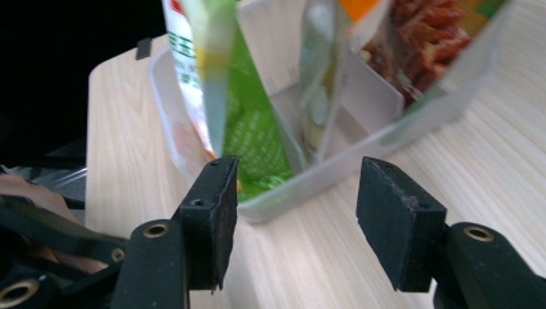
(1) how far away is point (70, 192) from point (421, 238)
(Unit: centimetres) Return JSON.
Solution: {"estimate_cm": 138.0}
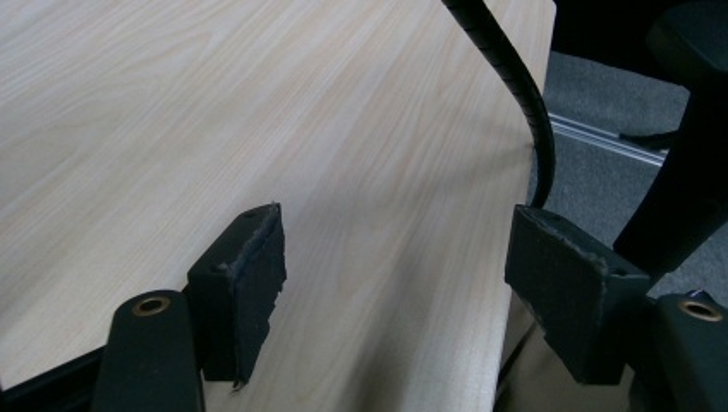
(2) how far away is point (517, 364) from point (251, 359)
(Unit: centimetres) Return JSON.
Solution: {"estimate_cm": 18.0}
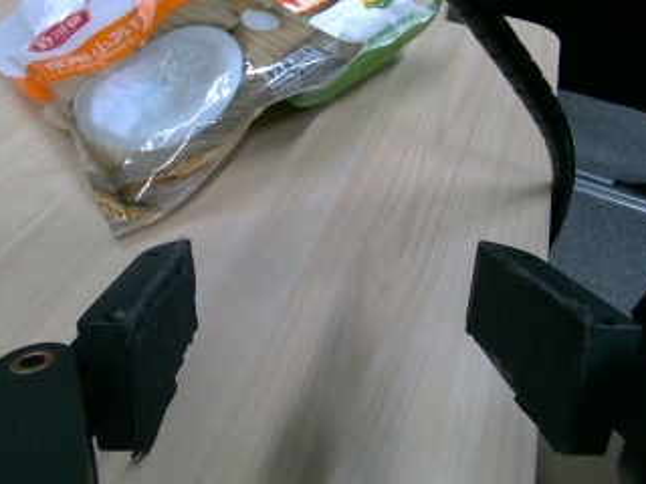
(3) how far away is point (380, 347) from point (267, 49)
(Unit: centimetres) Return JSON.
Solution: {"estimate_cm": 15.9}
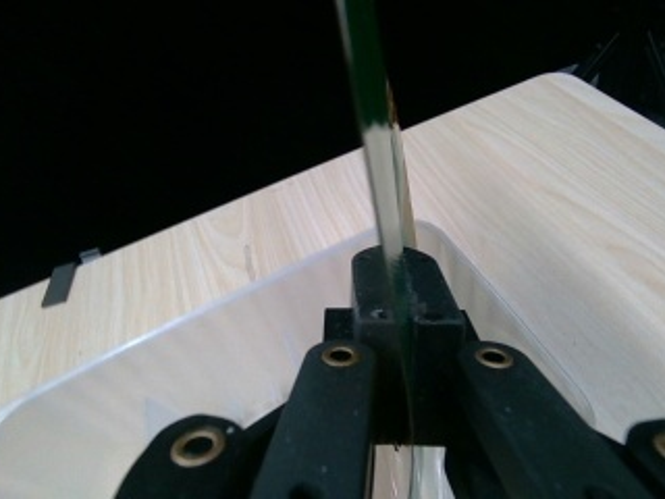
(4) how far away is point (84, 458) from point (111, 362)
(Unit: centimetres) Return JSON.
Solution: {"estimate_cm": 6.8}
